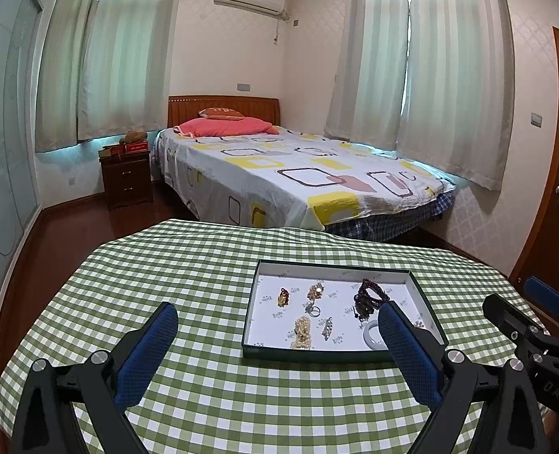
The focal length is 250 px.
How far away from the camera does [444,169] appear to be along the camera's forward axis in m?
1.47

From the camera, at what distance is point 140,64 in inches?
67.02

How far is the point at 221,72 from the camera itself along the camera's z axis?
7.638 feet

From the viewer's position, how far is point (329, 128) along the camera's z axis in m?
2.29

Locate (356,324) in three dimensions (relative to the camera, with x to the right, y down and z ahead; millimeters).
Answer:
(134, 169, 394)

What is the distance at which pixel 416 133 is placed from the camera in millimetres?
1602

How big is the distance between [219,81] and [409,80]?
1935 millimetres

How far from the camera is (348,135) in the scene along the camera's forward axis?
6.937ft

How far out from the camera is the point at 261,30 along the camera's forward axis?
2.31 meters

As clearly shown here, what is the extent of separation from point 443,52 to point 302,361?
207.4 centimetres

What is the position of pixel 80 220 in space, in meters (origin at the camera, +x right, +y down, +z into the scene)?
(-1.719, -0.072, 1.645)

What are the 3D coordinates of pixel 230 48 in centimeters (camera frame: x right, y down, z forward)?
(-55.1, -201.4, 223.6)

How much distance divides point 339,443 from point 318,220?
0.58 meters

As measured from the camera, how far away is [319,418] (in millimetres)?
243

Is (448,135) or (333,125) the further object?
(333,125)

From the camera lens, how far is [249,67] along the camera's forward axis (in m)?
2.49

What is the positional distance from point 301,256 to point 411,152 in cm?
161.6

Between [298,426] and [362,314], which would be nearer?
[298,426]

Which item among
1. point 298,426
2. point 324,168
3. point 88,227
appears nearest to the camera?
point 298,426

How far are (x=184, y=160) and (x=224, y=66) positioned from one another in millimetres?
1579

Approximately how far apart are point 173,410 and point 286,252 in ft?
1.39

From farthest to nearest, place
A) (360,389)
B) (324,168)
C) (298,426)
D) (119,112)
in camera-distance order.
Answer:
(119,112), (324,168), (360,389), (298,426)

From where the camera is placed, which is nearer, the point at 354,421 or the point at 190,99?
the point at 354,421
